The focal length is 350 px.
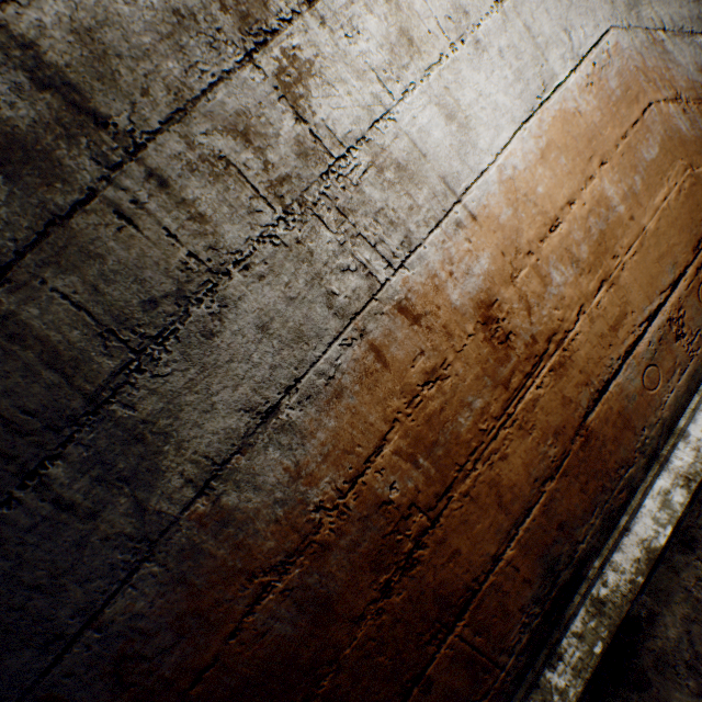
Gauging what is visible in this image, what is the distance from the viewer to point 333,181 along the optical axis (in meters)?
1.01

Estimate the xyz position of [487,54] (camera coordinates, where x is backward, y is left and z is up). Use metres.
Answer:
(-1.16, -0.45, 0.98)

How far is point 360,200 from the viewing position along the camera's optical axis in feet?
3.42

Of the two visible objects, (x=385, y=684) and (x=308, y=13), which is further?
(x=385, y=684)

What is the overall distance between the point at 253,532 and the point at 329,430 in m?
0.35

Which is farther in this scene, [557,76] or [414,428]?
[557,76]

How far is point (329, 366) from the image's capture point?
1034 mm

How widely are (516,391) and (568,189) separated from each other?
78 cm

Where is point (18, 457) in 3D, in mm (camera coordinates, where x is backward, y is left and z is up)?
(-803, 762, -245)

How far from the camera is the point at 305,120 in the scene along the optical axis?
975 millimetres

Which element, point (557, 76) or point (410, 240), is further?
point (557, 76)

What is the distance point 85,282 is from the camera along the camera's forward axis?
0.82 meters

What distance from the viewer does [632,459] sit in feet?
4.87

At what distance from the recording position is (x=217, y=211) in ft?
3.00

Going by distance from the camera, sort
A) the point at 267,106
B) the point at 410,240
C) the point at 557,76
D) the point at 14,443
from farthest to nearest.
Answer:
the point at 557,76
the point at 410,240
the point at 267,106
the point at 14,443

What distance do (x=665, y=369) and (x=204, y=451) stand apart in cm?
186

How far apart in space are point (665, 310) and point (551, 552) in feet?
3.69

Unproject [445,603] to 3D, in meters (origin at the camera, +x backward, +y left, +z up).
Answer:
(-1.21, -0.33, -0.87)

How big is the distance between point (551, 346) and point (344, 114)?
3.46 ft

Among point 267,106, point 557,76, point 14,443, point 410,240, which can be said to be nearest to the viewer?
point 14,443

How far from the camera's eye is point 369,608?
43.8 inches

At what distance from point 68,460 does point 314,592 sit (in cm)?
76

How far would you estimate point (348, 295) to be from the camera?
1043 mm
